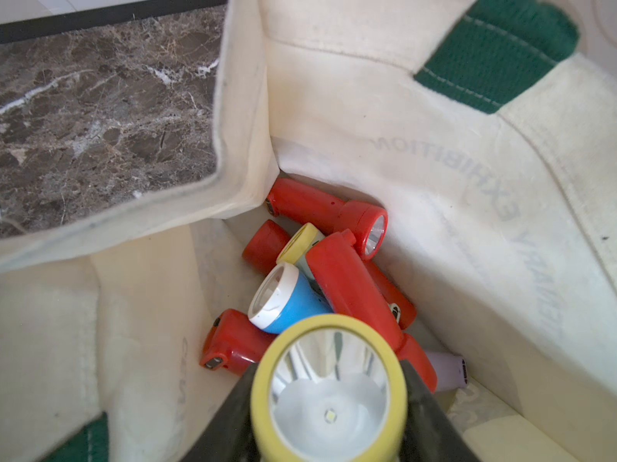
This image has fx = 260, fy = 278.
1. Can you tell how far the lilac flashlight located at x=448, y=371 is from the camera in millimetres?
Roughly 254 mm
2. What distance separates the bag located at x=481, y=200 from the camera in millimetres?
Roughly 135 mm
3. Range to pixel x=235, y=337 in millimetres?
Roughly 190 mm
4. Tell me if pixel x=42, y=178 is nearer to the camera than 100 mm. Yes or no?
No
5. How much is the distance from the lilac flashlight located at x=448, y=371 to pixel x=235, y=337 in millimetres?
Roughly 215 mm
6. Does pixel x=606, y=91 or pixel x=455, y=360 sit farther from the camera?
Pixel x=455, y=360
